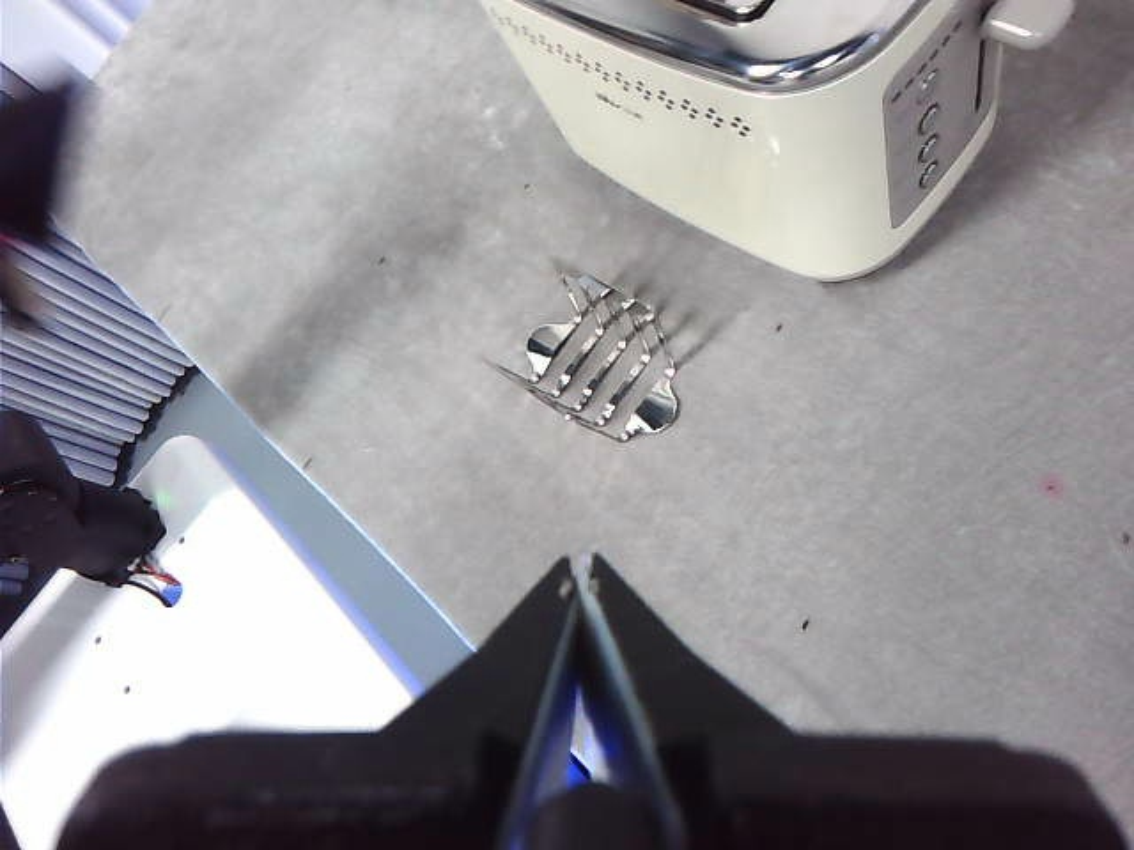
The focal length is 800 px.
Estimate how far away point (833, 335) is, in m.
0.439
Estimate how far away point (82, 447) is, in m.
1.542
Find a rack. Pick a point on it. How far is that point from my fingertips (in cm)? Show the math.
Where the fingertips would meet: at (587, 613), depth ≈ 12.3 cm
Rack: at (605, 353), depth ≈ 48.9 cm
Forward = object depth - fingertip depth = 48.9 - 12.3 = 36.6 cm
Right of the fingertips ≈ 1.4 cm
Down from the fingertips ≈ -7.2 cm
Straight-line distance = sqrt(forward^2 + right^2 + down^2) = sqrt(36.6^2 + 1.4^2 + (-7.2)^2) = 37.3 cm
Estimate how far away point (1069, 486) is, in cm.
37.4
